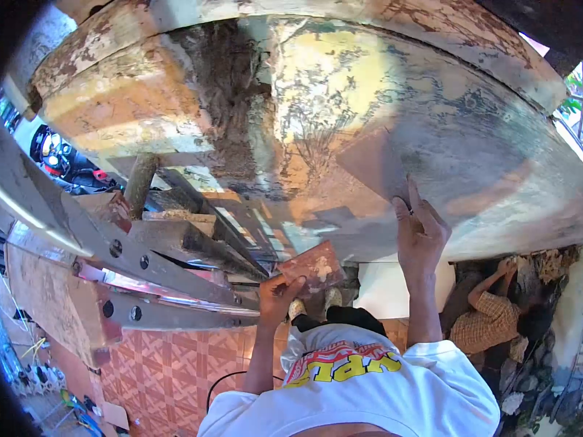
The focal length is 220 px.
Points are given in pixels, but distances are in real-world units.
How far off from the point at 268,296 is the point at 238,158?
10.04 inches

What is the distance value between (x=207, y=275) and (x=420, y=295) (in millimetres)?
388

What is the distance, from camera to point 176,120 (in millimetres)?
233

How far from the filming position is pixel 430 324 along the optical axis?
0.297 metres

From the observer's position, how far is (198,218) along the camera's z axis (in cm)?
43.6

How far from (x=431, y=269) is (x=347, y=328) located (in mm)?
397

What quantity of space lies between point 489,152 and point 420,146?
123 millimetres

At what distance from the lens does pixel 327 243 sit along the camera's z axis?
388mm

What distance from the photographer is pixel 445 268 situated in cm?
131.2

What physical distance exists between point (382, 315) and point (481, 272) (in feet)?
3.542

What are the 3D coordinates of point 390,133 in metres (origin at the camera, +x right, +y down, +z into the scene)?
(0.116, -0.104, 0.237)

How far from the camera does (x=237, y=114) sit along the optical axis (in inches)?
11.24

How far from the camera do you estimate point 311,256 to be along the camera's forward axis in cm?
39.1

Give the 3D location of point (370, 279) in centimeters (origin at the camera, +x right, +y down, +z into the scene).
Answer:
(55.6, 43.6, 147.4)

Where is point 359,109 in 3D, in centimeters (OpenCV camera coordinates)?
(6.8, -11.6, 20.7)

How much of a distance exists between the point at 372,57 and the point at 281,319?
0.439 m

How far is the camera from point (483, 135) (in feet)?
0.643

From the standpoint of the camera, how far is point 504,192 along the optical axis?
0.322m
